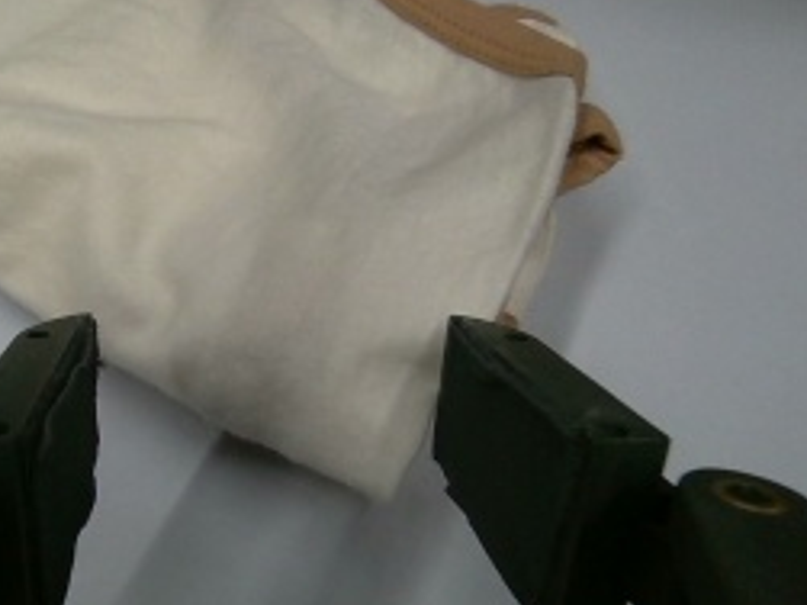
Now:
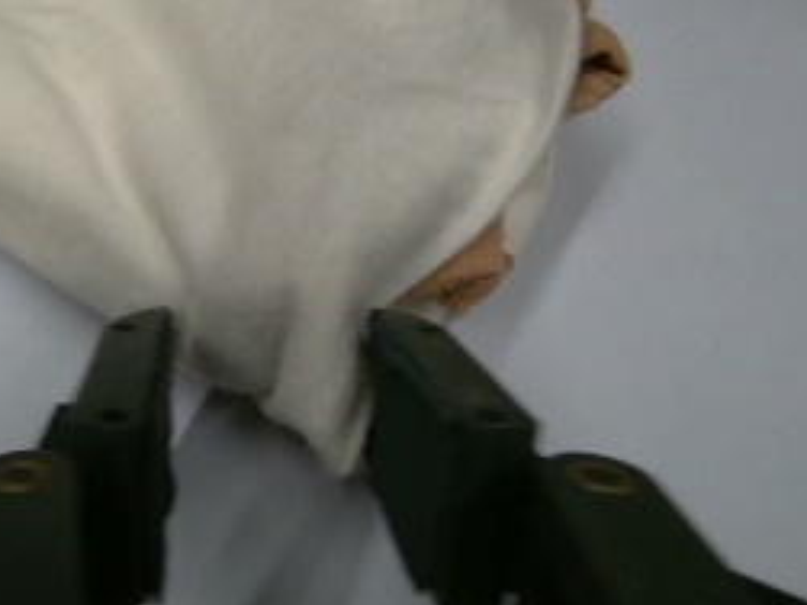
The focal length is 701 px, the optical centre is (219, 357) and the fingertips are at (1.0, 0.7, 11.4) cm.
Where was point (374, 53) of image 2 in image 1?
[388, 139]
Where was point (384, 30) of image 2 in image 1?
[403, 119]
